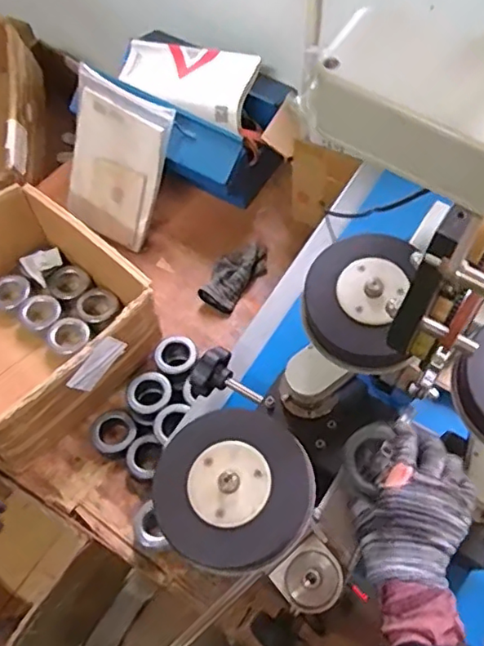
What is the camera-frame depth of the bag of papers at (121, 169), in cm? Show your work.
Edge pixels: (80, 63), (138, 251)
Actual size across the line of sight ≈ 36.2 cm
Size in the image = √((138 - 80)² + (251 - 63)²) = 197 px
Focal length ≈ 570 px
Depth = focal length · actual size / size in the image = 570 · 36.2 / 197 = 104.7 cm
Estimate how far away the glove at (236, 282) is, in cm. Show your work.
Edge pixels: (261, 244), (208, 306)
Actual size across the line of sight ≈ 15.3 cm
Size in the image = √((261 - 208)² + (306 - 244)²) = 82 px
Depth = focal length · actual size / size in the image = 570 · 15.3 / 82 = 106.4 cm
